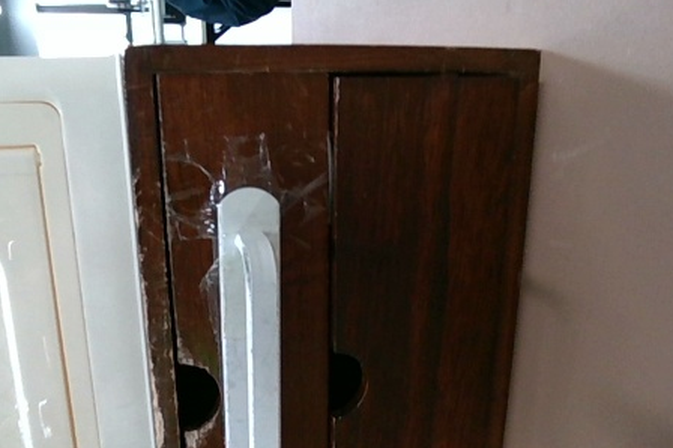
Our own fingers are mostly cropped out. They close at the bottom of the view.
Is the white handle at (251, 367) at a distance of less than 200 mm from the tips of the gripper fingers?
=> yes
